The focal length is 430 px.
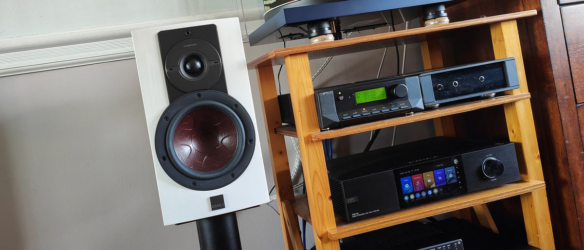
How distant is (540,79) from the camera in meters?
0.97

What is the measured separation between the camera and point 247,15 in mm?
1303

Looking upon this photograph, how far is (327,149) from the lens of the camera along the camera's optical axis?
1.33 metres

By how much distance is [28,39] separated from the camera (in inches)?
46.1

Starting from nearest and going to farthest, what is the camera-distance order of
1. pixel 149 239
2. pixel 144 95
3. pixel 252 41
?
pixel 144 95
pixel 252 41
pixel 149 239

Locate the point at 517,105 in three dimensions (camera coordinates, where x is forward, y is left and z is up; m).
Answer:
(0.93, -0.49, 0.04)

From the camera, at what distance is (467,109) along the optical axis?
34.7 inches

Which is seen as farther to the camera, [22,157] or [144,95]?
[22,157]

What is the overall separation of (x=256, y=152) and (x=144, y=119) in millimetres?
509

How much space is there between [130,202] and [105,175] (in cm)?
10

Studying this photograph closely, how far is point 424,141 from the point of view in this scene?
3.86 ft

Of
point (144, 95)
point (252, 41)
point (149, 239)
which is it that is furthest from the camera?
point (149, 239)

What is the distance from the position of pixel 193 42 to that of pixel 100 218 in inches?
25.7

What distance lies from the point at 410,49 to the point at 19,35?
1.16 m

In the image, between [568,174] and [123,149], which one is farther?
[123,149]

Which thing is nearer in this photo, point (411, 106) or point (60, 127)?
point (411, 106)

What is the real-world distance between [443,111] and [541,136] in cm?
31

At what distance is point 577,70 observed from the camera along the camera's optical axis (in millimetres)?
957

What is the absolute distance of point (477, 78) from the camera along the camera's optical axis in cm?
90

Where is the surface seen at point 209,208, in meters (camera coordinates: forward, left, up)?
(0.86, 0.17, -0.17)

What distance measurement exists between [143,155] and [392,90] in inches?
30.1

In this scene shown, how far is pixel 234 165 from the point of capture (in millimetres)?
870

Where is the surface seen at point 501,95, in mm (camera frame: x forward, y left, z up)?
(942, -461, 65)
